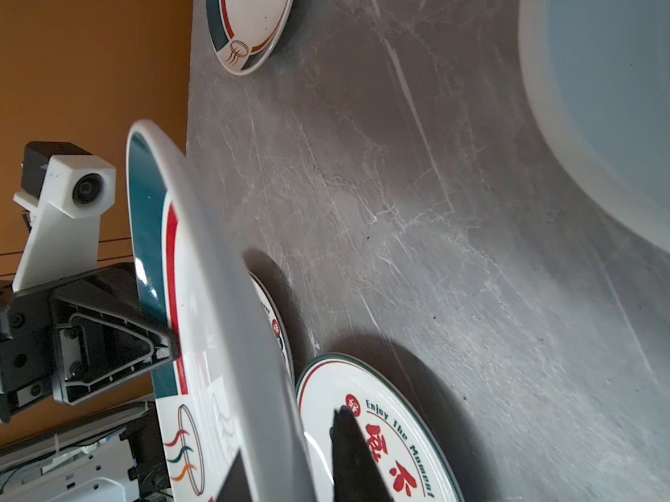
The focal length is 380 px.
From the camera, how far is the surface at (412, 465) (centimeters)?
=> The surface at (412, 465) sits about 31.8 centimeters away.
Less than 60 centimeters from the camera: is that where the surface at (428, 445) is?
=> Yes.
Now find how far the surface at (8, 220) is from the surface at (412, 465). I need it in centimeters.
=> Around 61.1 centimeters.
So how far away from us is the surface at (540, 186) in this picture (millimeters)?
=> The depth is 220 millimeters.
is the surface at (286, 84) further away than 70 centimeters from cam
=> No.
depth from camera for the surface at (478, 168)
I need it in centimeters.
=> The depth is 24.4 centimeters.
